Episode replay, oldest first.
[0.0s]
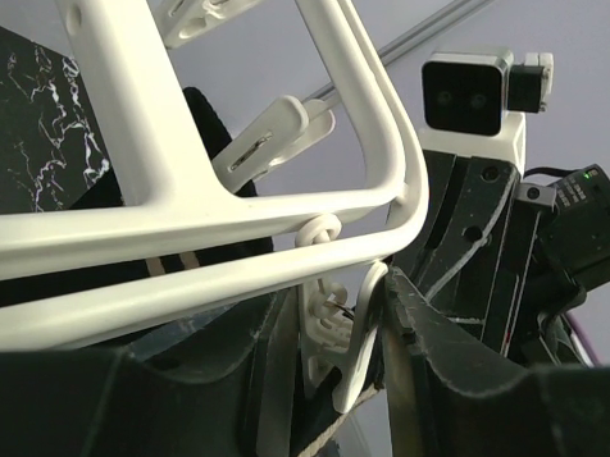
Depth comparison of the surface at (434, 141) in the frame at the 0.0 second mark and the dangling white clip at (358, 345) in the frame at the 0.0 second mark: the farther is the surface at (434, 141) in the frame at the 0.0 second mark.
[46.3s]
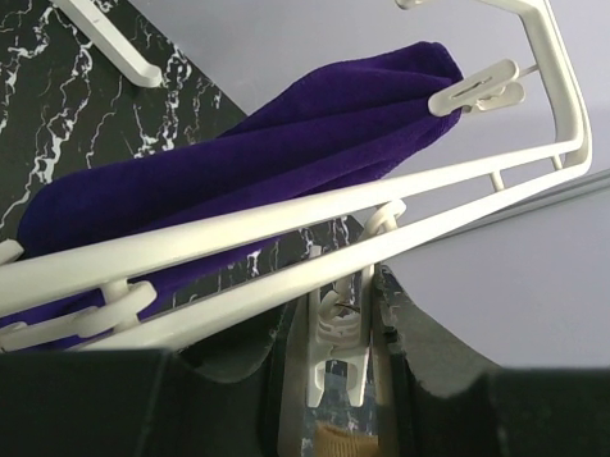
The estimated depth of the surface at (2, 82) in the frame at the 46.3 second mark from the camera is 49.9 cm.
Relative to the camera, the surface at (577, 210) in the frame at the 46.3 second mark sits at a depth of 97.1 cm.
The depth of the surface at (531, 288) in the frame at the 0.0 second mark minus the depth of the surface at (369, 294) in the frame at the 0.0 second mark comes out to 18.3 cm.
